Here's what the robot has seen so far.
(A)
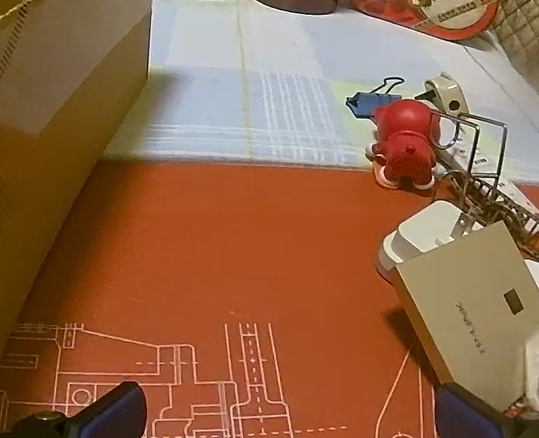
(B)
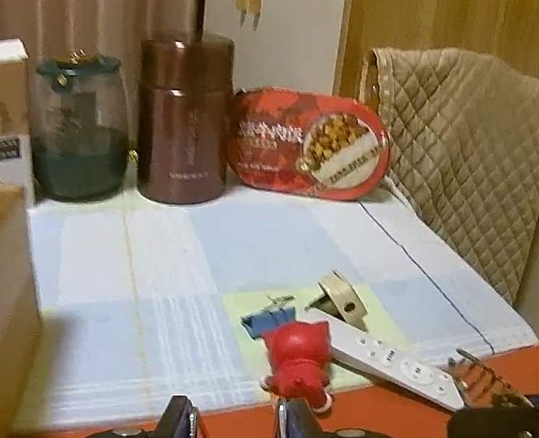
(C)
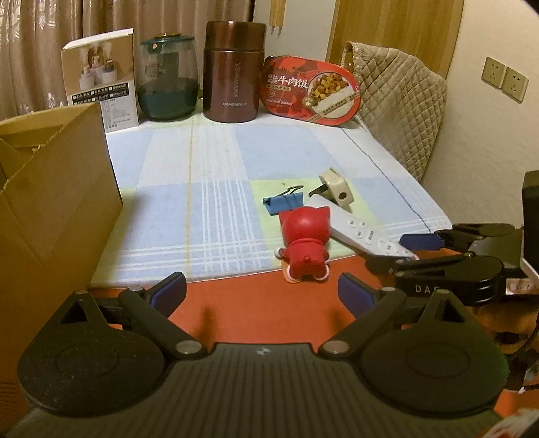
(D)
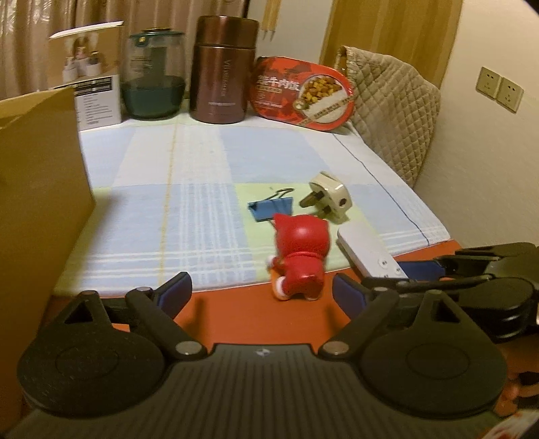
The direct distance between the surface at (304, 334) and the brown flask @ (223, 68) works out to 15.5 inches.
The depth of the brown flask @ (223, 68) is 14.2 inches.
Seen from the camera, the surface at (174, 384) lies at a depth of 1.8 inches.
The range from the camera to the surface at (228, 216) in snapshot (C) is 10.7 inches.
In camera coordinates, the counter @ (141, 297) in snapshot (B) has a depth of 18.0 inches.
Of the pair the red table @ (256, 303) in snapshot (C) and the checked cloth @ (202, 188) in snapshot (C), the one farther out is the checked cloth.
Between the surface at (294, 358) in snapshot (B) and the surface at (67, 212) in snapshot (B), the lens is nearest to the surface at (294, 358) in snapshot (B).
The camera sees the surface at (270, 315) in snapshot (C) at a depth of 7.6 inches.
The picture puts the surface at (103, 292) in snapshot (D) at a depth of 6.3 inches.
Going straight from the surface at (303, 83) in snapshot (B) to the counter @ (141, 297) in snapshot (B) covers 21.4 inches.
